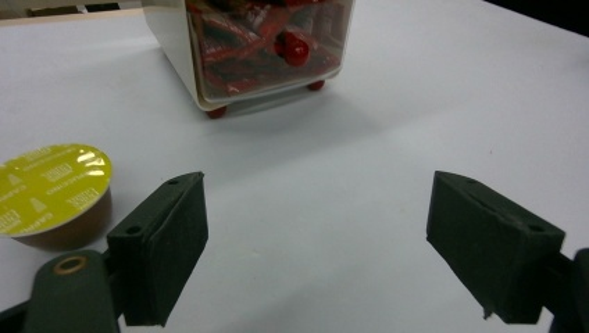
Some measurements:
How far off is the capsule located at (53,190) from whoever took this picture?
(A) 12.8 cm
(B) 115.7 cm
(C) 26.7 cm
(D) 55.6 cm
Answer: (A) 12.8 cm
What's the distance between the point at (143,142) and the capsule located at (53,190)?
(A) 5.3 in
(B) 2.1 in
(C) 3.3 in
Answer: (C) 3.3 in
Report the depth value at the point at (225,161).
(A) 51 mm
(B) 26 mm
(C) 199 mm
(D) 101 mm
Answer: (C) 199 mm
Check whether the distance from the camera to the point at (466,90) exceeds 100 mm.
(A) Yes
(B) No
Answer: (A) Yes
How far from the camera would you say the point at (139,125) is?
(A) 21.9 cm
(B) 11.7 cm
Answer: (A) 21.9 cm
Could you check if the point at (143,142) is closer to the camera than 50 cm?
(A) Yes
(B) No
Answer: (A) Yes
